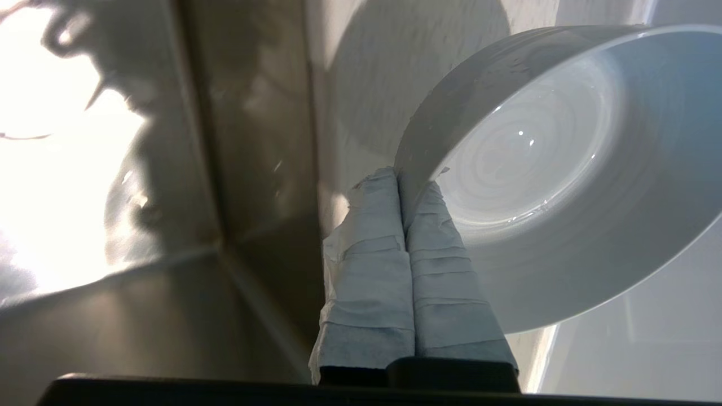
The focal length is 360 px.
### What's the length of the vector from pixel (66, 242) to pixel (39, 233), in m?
Around 0.022 m.

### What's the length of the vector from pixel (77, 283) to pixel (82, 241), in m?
Around 0.050 m.

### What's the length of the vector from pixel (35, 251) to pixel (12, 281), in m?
Around 0.028 m.

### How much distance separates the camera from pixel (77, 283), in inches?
Close to 13.2 in.

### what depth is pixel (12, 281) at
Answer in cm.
Close to 29.9 cm.

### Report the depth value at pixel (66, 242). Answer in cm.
About 31.2 cm from the camera.

